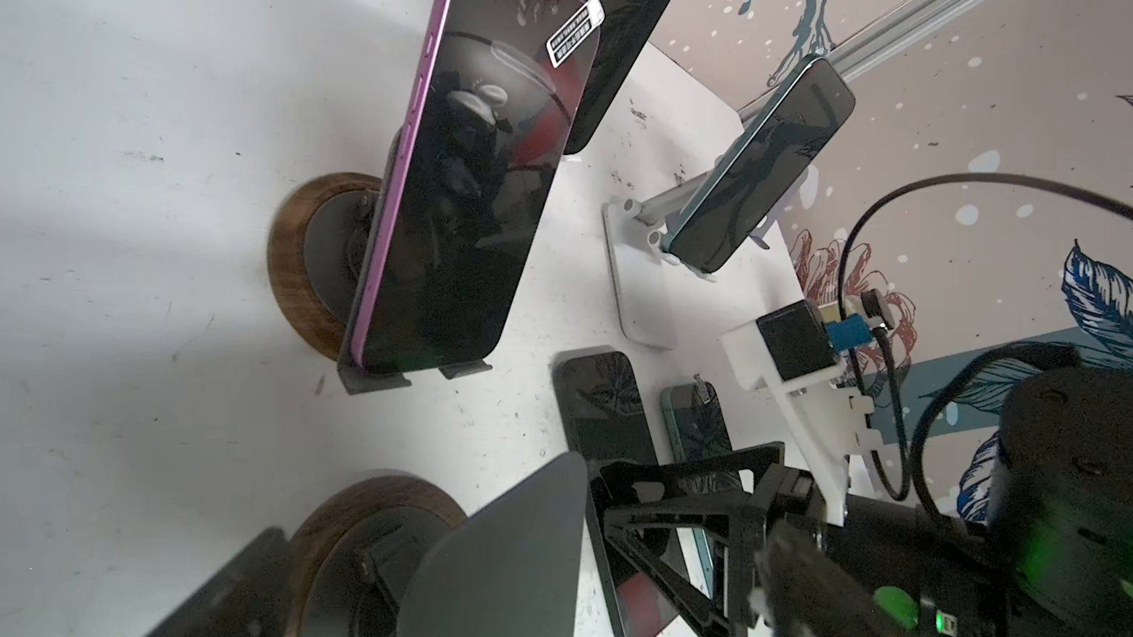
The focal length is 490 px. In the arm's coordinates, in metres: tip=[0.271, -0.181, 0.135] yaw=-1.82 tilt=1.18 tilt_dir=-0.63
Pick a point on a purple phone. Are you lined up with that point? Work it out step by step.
Purple phone: pixel (481, 140)
Where the gripper would land, going straight down: (461, 551)
Error right in the picture ~ 0.000 m
Error up in the picture ~ 0.121 m
Picture right, in the arm's axes = (cos(yaw), sin(yaw)) = (cos(-1.82), sin(-1.82)) = (-0.247, -0.969)
Picture up, in the arm's axes = (-sin(yaw), cos(yaw)) = (0.969, -0.247)
Move = error right * picture right + error up * picture up = 0.000 * (-0.247, -0.969) + 0.121 * (0.969, -0.247) = (0.117, -0.030) m
New position = tip + move = (0.271, -0.181) + (0.117, -0.030) = (0.388, -0.211) m
Distance to move = sqrt(0.117**2 + (-0.030)**2) = 0.121 m
Lined up (within 0.02 m)? 0.121 >= 0.02, so no
